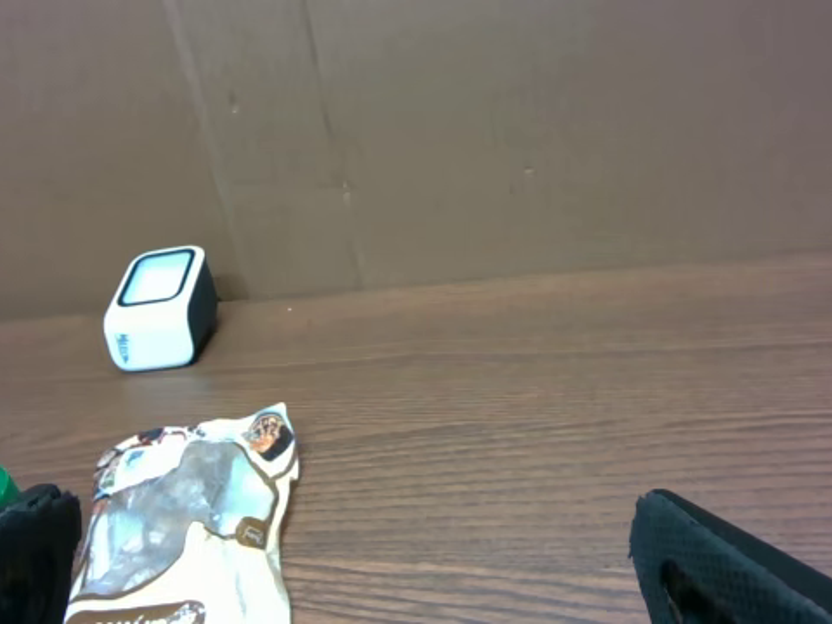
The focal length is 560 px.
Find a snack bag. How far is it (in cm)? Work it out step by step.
Location: (191, 493)
Opposite edges: (92, 513), (283, 513)
Apparent span = 283 - 92 = 191 px
True span ~ 12.6 cm
Distance = focal length * true span / apparent span = 560 * 12.6 / 191 = 36.9 cm
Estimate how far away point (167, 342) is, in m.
0.552
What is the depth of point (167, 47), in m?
0.582
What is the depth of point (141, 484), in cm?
36.3
